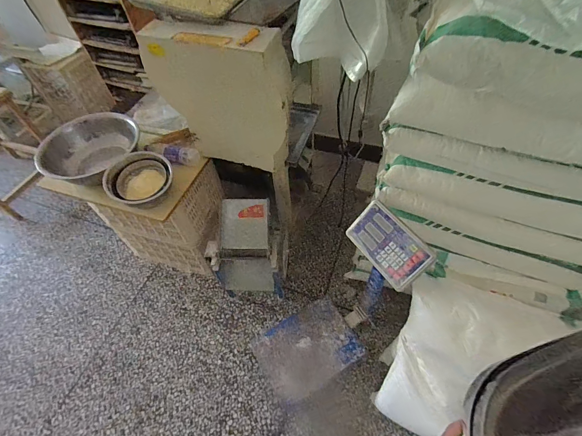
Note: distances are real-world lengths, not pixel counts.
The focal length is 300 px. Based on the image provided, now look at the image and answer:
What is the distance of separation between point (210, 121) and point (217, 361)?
1.030 meters

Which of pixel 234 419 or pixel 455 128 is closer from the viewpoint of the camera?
pixel 455 128

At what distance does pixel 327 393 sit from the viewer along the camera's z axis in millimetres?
1224

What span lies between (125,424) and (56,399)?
349 millimetres

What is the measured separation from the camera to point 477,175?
78.2cm

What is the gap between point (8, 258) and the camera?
1.770 m

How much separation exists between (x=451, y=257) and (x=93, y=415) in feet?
5.036

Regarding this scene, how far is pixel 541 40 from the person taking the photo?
49.7 centimetres

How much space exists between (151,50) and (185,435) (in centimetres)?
139.6

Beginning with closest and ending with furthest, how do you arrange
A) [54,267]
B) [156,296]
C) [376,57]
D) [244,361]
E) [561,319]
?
[376,57] < [561,319] < [244,361] < [156,296] < [54,267]

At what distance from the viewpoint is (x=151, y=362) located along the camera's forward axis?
4.483ft

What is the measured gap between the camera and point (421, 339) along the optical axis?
40.96 inches

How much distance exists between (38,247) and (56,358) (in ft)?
2.476

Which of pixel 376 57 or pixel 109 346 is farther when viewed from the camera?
pixel 109 346

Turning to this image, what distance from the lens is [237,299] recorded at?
5.035 feet

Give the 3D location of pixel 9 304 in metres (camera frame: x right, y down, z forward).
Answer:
(-1.487, 0.457, 1.592)

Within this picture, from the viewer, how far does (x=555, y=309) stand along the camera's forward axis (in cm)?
90.9

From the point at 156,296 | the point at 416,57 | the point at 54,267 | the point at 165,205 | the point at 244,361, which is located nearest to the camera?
the point at 416,57

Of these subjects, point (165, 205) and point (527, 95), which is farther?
point (165, 205)

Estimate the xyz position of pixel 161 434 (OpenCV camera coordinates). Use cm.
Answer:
(-51.7, 86.6, 120.6)

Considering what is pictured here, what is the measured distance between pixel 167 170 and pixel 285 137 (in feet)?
1.577

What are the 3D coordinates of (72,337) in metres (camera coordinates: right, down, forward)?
(-1.060, 0.579, 1.463)

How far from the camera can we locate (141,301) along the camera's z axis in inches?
60.98
